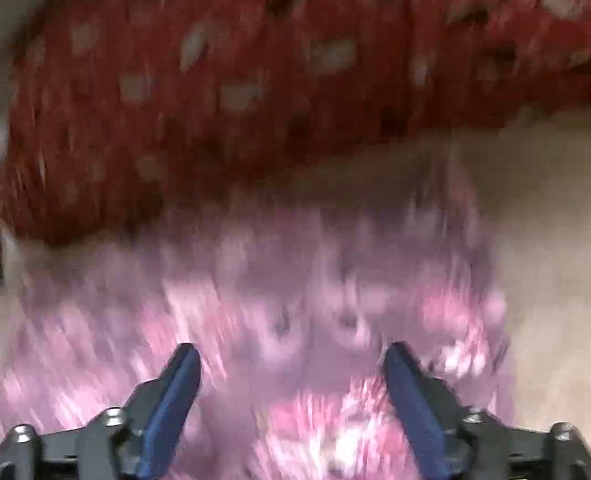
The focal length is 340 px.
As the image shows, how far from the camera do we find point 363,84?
247mm

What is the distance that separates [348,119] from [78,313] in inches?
10.45

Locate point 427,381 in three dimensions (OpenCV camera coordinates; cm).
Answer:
(3.9, 4.1, 8.9)

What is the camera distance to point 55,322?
0.225 metres

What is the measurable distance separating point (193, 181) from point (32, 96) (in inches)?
9.32

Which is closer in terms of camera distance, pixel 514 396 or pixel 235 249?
pixel 514 396

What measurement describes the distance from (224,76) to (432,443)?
0.933 ft

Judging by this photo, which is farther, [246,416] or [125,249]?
[125,249]

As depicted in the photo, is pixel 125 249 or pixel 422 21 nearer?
pixel 422 21

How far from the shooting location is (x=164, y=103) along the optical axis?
0.288 m

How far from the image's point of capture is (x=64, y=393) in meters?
0.162

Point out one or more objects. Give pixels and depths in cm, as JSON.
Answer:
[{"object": "cushion", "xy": [339, 46], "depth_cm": 22.8}]

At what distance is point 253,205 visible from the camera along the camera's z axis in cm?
21.8

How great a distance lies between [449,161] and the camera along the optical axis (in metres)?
0.182

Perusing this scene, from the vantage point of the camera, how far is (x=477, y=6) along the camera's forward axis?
0.176 metres

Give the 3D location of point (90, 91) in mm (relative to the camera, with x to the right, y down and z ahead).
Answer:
(-209, -156, 282)

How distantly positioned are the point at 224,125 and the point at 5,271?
1.952ft

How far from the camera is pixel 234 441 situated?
11.6cm
